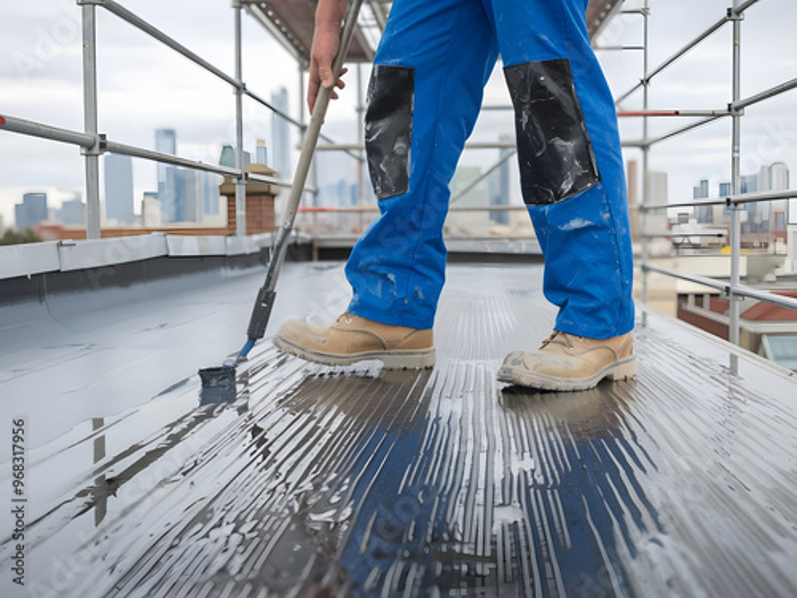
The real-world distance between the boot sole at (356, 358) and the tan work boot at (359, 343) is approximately 0.1 ft.
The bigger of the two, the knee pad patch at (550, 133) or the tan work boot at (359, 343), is the tan work boot.
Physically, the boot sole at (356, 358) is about 1.0 ft in length.
